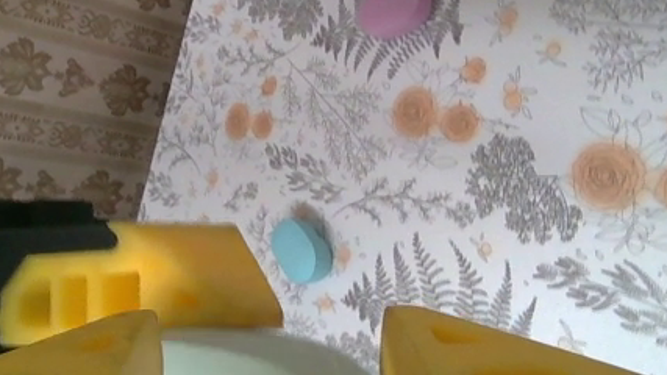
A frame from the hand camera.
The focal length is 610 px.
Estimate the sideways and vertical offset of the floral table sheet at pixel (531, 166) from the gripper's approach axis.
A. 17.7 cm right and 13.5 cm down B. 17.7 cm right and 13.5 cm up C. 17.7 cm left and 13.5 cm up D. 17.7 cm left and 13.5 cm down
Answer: A
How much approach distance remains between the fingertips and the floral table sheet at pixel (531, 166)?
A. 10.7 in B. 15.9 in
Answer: A
